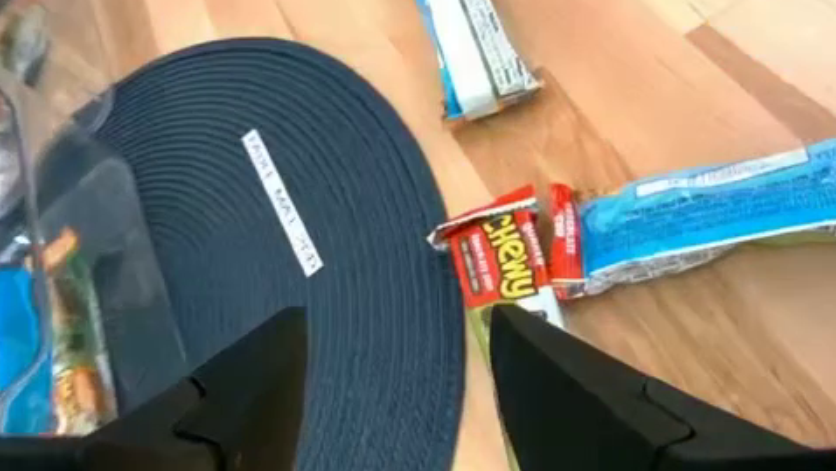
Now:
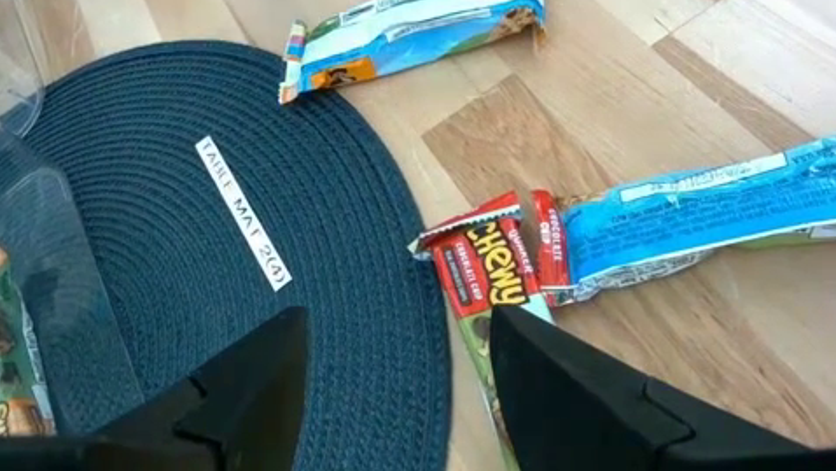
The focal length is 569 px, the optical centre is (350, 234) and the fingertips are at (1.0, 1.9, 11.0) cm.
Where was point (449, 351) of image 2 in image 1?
[464, 339]
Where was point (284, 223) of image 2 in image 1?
[318, 212]
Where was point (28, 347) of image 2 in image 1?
[94, 321]
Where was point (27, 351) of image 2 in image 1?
[92, 324]
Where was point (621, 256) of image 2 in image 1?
[631, 251]
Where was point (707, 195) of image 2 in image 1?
[721, 191]
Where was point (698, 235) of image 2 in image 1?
[709, 232]
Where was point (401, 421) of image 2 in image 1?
[415, 403]
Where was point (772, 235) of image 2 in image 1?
[786, 233]
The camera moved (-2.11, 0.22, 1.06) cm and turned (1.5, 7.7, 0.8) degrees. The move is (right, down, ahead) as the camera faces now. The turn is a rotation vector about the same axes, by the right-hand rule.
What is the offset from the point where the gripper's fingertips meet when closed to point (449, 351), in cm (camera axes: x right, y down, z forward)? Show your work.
Match in image 1: (464, 339)
Lens distortion: small
Without the rotation = (464, 339) rotated by (-1.5, -7.7, -0.8) degrees = (388, 351)
Shift in x = 388 - 449 = -61 px
Pixels from centre = 388 - 350 = 38 px
Depth = (focal length * move right - pixels from centre * move ahead) / shift = (569 * (-2.11) - 38 * 1.06) / (-61) = (-1200.59 - 40.28) / (-61) = -1240.87 / (-61) = 20.3 cm
Right of the camera = (x - centre x) * depth / focal length = (449 - 350) * 20.3 / 569 = 3.5 cm
Down from the camera = (y - centre y) * depth / focal length = (351 - 234) * 20.3 / 569 = 4.2 cm
Offset = (right, down, depth) - fingertips = (3.5, 4.2, 20.3) - (1.0, 1.9, 11.0) = (2.5, 2.3, 9.3) cm
Between the fingers? no
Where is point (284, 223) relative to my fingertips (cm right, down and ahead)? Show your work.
Match in image 1: (318, 212)
Lens distortion: small
Without the rotation = (318, 212) rotated by (-1.5, -7.7, -0.8) degrees = (240, 228)
Shift in x = 240 - 284 = -44 px
Pixels from centre = 240 - 350 = -110 px
Depth = (focal length * move right - pixels from centre * move ahead) / shift = (569 * (-2.11) - (-110) * 1.06) / (-44) = (-1200.59 - (-116.6)) / (-44) = -1083.99 / (-44) = 24.6 cm
Right of the camera = (x - centre x) * depth / focal length = (284 - 350) * 24.6 / 569 = -2.9 cm
Down from the camera = (y - centre y) * depth / focal length = (223 - 234) * 24.6 / 569 = -0.5 cm
Offset = (right, down, depth) - fingertips = (-2.9, -0.5, 24.6) - (1.0, 1.9, 11.0) = (-3.9, -2.4, 13.6) cm
Between the fingers? no
